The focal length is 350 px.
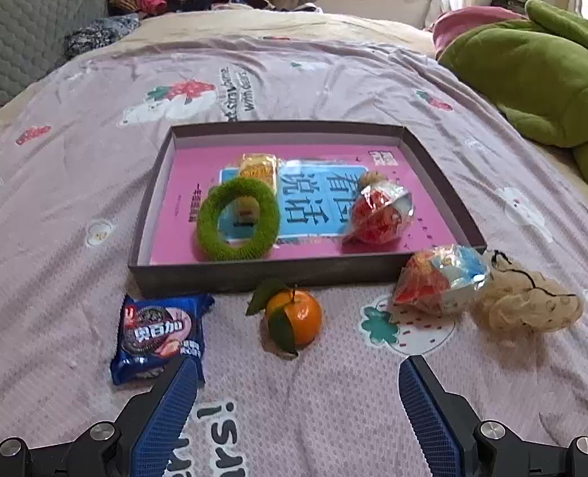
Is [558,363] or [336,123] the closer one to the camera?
[558,363]

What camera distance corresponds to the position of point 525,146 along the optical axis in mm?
462

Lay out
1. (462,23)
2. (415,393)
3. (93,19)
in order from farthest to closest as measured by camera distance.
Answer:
(93,19) → (462,23) → (415,393)

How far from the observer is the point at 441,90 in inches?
24.75

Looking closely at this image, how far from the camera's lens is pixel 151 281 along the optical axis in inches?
9.74

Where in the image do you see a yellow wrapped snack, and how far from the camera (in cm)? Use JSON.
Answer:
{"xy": [259, 166], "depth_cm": 33.8}

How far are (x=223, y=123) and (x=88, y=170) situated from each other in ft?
0.576

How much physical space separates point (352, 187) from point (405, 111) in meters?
0.255

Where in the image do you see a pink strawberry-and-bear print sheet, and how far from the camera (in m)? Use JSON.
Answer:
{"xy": [307, 69], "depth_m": 0.627}

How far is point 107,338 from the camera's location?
0.221 meters

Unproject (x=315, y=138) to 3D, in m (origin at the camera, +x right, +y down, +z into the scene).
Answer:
(0.026, -0.125, 0.424)

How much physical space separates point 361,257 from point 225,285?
0.105 metres

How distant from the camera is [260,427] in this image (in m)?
0.186

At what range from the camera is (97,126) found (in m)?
0.440

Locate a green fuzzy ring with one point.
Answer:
(239, 218)

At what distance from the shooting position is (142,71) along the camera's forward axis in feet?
1.974

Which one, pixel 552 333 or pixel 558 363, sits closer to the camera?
pixel 558 363

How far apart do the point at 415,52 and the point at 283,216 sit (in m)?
0.750

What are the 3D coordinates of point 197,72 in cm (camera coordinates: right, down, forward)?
(-18.5, -32.0, 59.6)

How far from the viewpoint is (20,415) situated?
16.0 centimetres
